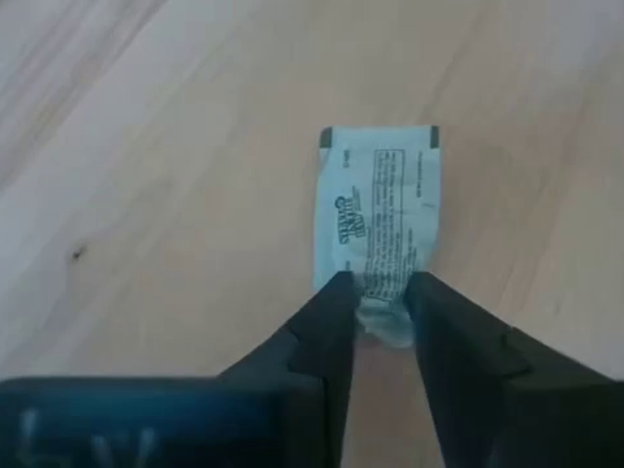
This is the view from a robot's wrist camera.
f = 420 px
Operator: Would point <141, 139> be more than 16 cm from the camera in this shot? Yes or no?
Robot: No
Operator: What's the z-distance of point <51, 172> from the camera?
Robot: The camera is 12.2 cm from point <51, 172>.
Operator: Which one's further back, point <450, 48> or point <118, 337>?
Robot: Probably point <450, 48>.
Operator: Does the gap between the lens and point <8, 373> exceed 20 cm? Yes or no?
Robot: No
